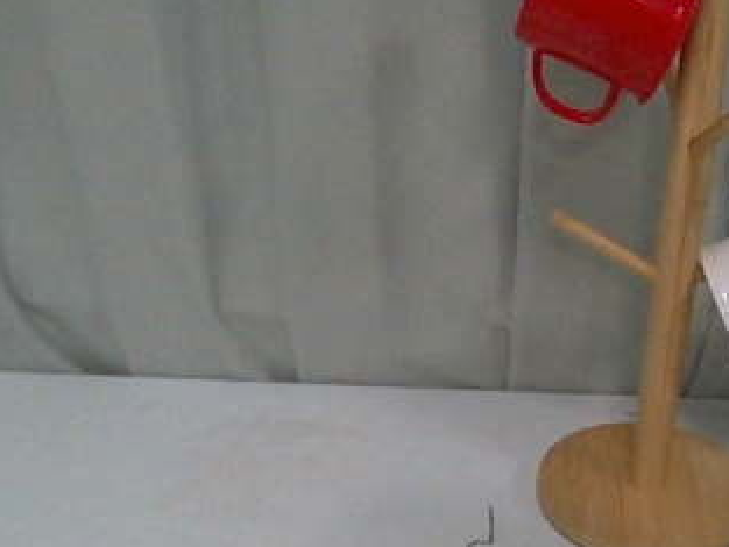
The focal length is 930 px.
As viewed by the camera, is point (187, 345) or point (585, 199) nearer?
point (585, 199)

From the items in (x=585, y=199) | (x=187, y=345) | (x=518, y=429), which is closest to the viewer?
(x=585, y=199)

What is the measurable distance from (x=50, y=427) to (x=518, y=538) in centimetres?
31.6

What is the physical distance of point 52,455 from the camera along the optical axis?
1.936 ft

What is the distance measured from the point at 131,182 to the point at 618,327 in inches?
12.05

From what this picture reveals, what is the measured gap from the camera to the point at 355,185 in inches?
21.78

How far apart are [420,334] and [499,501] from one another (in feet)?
0.437

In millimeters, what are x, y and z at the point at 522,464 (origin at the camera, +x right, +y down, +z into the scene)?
(95, 115, 548)

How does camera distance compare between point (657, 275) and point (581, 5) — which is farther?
point (657, 275)

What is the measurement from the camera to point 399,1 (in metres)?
0.505

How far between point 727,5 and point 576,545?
0.902 ft

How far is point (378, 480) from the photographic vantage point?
542mm

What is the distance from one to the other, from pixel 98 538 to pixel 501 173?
30.3 cm

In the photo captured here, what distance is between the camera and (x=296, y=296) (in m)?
0.601

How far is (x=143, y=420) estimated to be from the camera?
2.034 ft

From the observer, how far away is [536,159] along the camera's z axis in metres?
0.526

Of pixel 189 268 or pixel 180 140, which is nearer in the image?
pixel 180 140

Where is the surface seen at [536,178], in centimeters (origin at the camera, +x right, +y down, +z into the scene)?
(9.8, -5.3, 53.1)

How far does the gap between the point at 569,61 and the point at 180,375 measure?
0.368 meters

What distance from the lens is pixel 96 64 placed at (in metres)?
0.541

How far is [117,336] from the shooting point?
2.132ft

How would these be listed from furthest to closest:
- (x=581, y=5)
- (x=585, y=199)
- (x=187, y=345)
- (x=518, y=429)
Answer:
(x=187, y=345), (x=518, y=429), (x=585, y=199), (x=581, y=5)

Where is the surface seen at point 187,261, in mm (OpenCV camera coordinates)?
(-108, -5, 601)
